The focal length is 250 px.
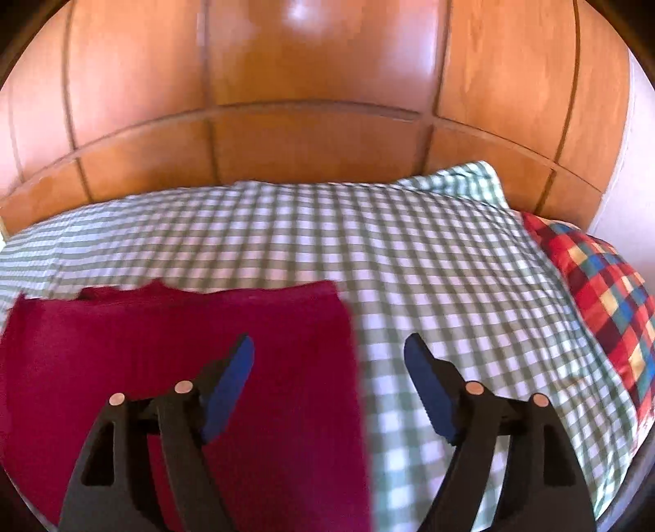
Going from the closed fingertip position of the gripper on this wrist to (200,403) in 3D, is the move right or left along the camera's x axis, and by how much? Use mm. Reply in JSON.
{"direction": "left", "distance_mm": 42}

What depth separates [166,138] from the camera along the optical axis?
1.250 ft

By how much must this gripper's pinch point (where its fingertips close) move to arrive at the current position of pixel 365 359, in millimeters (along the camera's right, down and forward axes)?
(33, 38, 81)

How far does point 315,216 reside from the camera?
355 mm

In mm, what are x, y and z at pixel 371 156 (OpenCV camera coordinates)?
(85, -224, 438)

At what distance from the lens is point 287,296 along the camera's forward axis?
238 millimetres

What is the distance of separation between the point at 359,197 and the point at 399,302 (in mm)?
212

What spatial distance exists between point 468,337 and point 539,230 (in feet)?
0.972

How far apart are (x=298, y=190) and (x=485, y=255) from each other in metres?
0.319

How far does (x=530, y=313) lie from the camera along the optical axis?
0.251 m

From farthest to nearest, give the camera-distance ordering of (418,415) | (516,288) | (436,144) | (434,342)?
(436,144) > (516,288) > (434,342) > (418,415)

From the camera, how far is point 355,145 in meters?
0.423

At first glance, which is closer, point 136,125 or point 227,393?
point 227,393

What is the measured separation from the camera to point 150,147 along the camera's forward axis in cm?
38.8

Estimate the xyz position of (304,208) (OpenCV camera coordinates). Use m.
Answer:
(-0.033, -0.098, 0.365)

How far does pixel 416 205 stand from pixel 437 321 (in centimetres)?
23.2

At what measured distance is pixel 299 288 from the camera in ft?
0.809

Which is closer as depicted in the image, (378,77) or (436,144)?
(378,77)

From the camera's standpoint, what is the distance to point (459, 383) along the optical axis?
0.242 ft

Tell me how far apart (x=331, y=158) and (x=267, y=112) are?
0.488 ft

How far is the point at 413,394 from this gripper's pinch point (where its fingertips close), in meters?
0.114

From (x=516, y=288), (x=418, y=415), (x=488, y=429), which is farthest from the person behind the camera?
(x=516, y=288)

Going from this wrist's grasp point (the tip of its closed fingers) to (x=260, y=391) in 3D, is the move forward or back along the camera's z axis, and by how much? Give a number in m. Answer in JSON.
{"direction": "forward", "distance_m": 0.046}

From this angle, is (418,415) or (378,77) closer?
(418,415)

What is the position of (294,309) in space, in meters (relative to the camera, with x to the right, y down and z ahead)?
(-0.029, 0.033, 0.229)

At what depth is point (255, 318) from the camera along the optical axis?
0.715 ft

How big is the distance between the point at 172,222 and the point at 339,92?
0.352 meters
